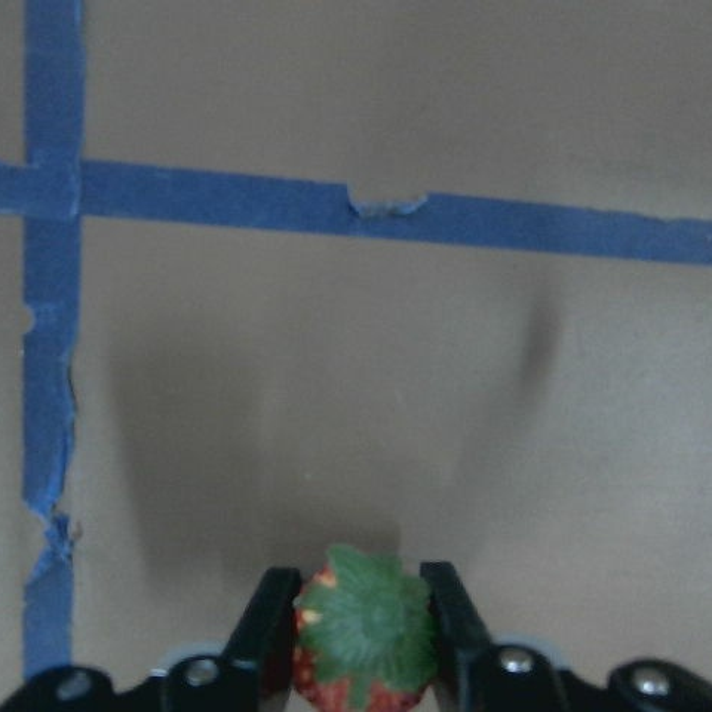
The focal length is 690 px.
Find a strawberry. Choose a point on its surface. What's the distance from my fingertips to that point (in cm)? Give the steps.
Where the fingertips would meet: at (354, 606), depth ≈ 16.0 cm
Strawberry: at (364, 653), depth ≈ 12.4 cm
Forward = object depth − fingertip depth = 12.4 − 16.0 = -3.6 cm
Right of the fingertips ≈ -0.1 cm
Down from the fingertips ≈ -0.5 cm
Straight-line distance = √(forward² + right² + down²) = √((-3.6)² + (-0.1)² + (-0.5)²) = 3.6 cm
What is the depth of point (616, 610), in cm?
17.2
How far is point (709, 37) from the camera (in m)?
0.140
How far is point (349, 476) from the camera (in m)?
0.147
